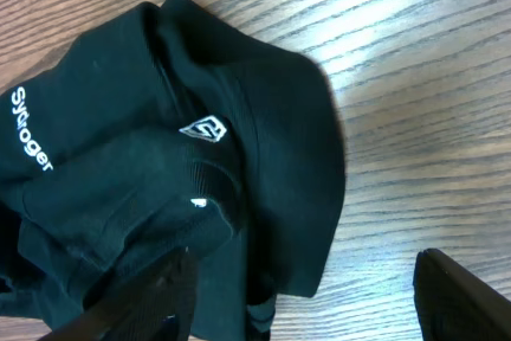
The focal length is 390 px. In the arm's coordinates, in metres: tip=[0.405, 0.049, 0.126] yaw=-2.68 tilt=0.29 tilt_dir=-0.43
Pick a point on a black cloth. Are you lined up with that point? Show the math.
Black cloth: pixel (38, 163)
Where the gripper would land: (348, 142)
Offset right in the picture ≈ -0.190 m
Offset up in the picture ≈ -0.018 m
Picture right, in the arm's axes = (cos(yaw), sin(yaw)) = (cos(-2.68), sin(-2.68)) = (-0.895, -0.445)
Picture up, in the arm's axes = (-sin(yaw), cos(yaw)) = (0.445, -0.895)
Move = offset right * picture right + offset up * picture up = -0.190 * (-0.895, -0.445) + (-0.018) * (0.445, -0.895) = (0.162, 0.101) m
Goal = tip + move = (0.405, 0.049) + (0.162, 0.101) = (0.567, 0.150) m
Length of the move = sqrt(0.162^2 + 0.101^2) = 0.191 m
Lined up (within 0.02 m)? 0.191 >= 0.02, so no
